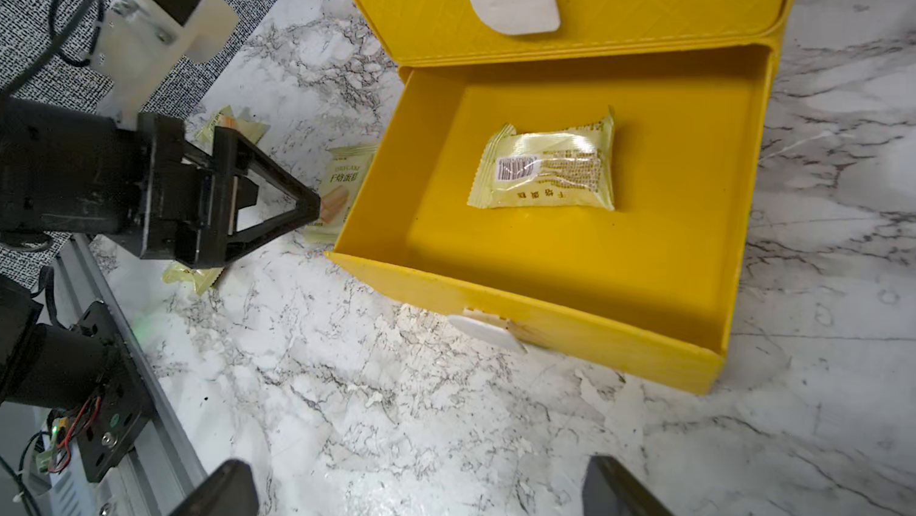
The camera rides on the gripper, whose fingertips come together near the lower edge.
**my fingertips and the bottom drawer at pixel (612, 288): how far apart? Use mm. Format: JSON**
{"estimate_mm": 163}

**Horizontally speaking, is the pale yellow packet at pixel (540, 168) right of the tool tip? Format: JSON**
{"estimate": true}

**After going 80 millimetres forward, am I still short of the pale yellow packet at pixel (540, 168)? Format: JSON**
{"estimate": true}

